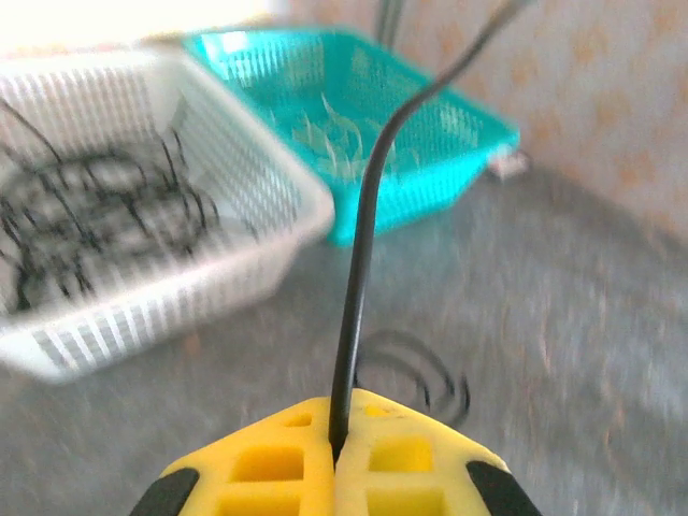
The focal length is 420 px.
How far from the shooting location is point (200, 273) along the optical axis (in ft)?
0.845

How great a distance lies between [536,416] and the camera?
0.339m

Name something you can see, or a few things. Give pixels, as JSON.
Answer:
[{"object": "thin black cable", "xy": [357, 270]}]

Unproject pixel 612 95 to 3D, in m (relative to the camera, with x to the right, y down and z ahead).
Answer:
(0.381, -0.229, 0.584)

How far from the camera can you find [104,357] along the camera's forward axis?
305 mm

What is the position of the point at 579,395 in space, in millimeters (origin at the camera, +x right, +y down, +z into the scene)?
(206, 116, 359)

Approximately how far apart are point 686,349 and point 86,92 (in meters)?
0.674

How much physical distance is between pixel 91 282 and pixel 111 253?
3.4 cm

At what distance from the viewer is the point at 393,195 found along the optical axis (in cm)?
40.5

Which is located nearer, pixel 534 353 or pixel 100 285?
pixel 100 285

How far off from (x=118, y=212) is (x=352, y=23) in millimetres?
549

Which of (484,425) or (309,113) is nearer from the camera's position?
(484,425)

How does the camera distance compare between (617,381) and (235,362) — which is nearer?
(235,362)

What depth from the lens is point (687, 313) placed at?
0.451m

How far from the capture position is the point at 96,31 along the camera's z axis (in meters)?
0.485

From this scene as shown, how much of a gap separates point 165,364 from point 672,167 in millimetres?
668

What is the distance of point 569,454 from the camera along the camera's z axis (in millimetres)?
320

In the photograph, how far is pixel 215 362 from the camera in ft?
1.090
